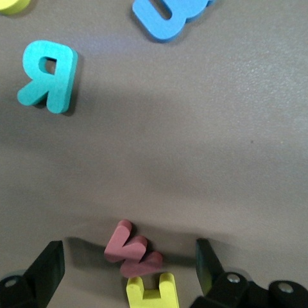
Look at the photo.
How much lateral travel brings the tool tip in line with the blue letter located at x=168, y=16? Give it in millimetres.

21 mm to the right

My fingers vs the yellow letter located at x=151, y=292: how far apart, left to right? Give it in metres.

0.014 m to the right

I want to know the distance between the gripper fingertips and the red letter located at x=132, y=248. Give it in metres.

0.022 m

